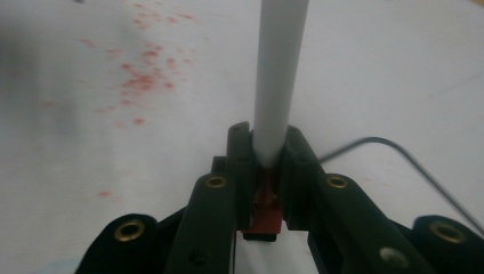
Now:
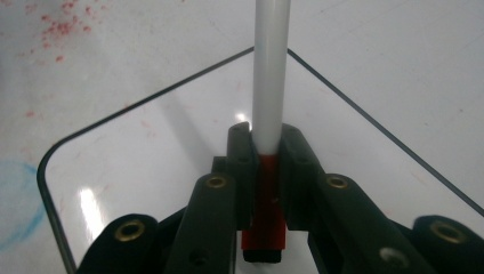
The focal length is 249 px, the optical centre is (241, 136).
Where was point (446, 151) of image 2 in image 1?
out of view
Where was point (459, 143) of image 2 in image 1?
out of view
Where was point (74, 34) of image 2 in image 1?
[156, 91]
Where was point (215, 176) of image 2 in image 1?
on the gripper
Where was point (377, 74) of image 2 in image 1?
out of view
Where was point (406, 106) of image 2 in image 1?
out of view
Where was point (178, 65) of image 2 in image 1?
hidden
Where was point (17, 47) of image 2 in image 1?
[97, 100]
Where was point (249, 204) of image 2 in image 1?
on the gripper
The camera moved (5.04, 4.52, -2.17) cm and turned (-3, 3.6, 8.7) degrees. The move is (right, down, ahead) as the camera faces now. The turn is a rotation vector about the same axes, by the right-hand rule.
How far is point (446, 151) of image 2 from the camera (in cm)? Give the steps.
Match in image 1: out of view, so can't triangulate
Depth by eye ≈ 13.5 cm
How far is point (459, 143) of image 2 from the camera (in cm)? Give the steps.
Match in image 1: out of view, so can't triangulate
Depth by eye ≈ 13.8 cm
